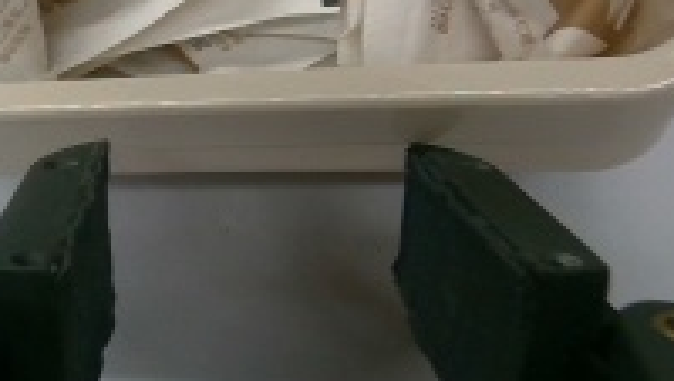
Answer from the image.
[request] Is point x=240, y=25 more than 20 centimetres from where the picture was taken? Reply YES or NO.
[reply] NO
[request] Tell me how far into the scene point x=45, y=55 sits, measured from the camera. (in centimeters)
[reply] 12.4
[request] What depth does the camera see point x=251, y=227 at? (in centimeters)
[reply] 15.9
[request] Say how far point x=240, y=25 is from point x=557, y=45. (in centimeters)
[reply] 5.3
